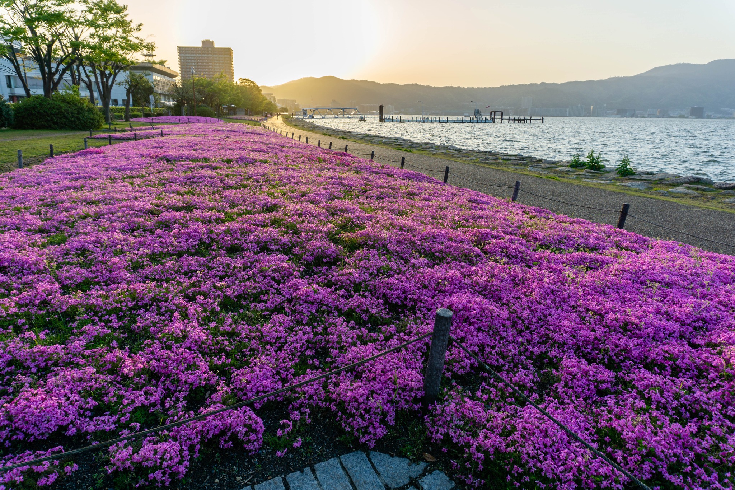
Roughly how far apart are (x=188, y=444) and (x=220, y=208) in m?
9.85

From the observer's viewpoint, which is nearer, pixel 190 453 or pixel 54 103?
pixel 190 453

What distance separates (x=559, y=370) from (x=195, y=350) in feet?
20.0

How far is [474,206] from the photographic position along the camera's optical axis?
15320 millimetres

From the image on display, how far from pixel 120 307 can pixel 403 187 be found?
14.0 meters

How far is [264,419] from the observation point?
4.78 meters

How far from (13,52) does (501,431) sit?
240ft

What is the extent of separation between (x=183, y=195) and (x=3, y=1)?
5690 centimetres

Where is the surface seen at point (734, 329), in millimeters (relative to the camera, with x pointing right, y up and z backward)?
(6967, -1601, -6535)

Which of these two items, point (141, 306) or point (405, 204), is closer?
point (141, 306)

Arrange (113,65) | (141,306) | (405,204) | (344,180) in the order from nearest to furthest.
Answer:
1. (141,306)
2. (405,204)
3. (344,180)
4. (113,65)

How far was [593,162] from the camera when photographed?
31516 millimetres

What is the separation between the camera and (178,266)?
27.4 feet

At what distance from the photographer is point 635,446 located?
4.27 metres

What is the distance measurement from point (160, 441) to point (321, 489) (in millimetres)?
2067

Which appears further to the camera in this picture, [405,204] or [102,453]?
[405,204]

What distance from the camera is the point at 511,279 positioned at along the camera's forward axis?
338 inches

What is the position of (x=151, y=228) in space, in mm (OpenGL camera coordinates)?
(-6589, 516, -10523)

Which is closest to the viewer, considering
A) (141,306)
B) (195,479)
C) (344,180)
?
(195,479)

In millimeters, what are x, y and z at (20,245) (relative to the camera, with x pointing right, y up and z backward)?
(-8847, 0, -8789)

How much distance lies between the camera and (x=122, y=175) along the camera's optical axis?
17172mm

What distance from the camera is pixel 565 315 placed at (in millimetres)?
7094

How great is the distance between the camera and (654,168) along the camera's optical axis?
39938 millimetres
